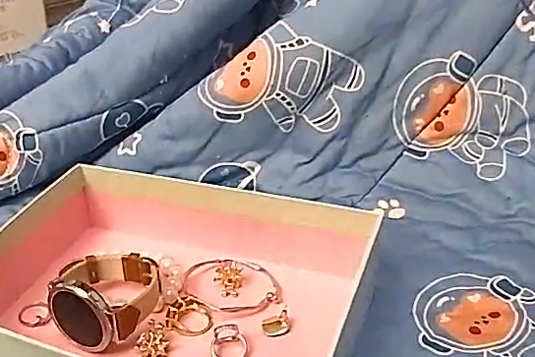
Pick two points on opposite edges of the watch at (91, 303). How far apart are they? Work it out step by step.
True size ≈ 6.1 cm
Opposite edges: (46, 306), (160, 300)
Size in the image = √((160 - 46)² + (306 - 300)²) = 114 px
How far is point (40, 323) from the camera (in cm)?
32.1
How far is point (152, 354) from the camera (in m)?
0.304
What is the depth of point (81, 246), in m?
0.386
